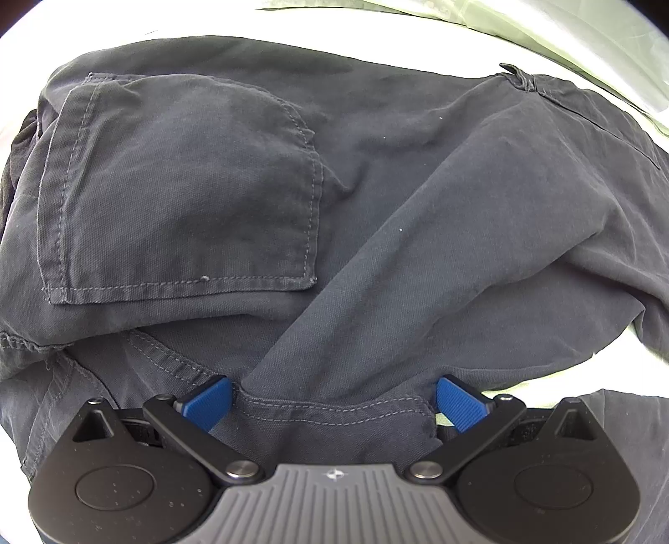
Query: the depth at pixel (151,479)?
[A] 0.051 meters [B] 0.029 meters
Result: A
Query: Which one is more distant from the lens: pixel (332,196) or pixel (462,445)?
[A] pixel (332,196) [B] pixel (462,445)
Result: A
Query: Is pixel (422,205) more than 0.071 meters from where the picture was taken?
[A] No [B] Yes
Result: B
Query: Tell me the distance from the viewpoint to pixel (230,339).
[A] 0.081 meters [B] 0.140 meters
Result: B
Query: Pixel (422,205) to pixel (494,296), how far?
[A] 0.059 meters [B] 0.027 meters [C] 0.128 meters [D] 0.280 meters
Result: A
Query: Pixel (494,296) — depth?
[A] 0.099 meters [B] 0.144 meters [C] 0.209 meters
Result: B
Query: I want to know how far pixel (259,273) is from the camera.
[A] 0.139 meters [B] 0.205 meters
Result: A
